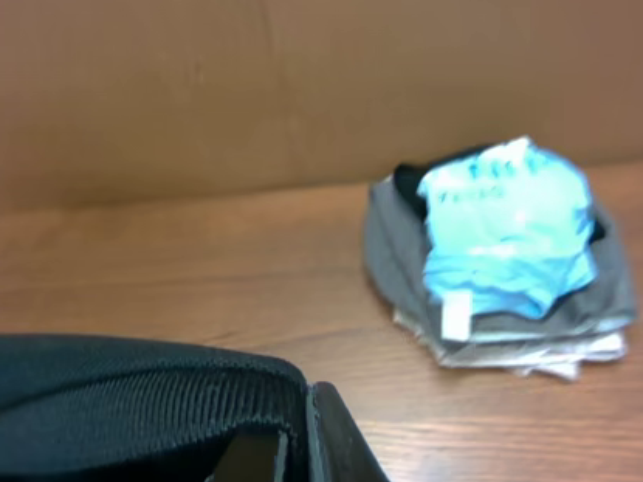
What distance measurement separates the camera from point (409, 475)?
0.56 meters

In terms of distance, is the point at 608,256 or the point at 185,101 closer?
the point at 608,256

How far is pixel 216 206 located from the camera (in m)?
0.84

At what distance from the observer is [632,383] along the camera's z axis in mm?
590

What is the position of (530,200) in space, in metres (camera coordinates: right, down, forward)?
(0.223, -0.044, 0.545)

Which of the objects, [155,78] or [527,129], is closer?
[155,78]

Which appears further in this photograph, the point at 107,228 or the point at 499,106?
the point at 107,228

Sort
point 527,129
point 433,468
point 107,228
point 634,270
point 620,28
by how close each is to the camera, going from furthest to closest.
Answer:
point 107,228
point 527,129
point 634,270
point 620,28
point 433,468

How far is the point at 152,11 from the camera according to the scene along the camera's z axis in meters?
0.57

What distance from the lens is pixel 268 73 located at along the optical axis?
2.130 ft

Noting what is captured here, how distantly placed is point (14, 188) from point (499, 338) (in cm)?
78.6

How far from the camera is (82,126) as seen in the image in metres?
0.71

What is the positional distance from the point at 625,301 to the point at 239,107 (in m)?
0.53

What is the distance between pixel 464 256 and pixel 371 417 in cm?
22.4

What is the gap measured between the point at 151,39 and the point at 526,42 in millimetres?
462

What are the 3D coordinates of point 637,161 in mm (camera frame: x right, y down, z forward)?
(478, -120, 776)

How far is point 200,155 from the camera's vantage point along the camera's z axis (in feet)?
2.52

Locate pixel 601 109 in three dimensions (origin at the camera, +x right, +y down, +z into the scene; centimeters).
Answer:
(39.1, -18.5, 71.1)

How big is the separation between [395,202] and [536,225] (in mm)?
197

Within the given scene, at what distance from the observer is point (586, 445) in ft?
1.83

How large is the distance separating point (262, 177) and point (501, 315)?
42.9cm

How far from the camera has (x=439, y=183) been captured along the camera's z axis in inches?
22.51

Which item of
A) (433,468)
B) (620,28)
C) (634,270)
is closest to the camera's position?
(433,468)
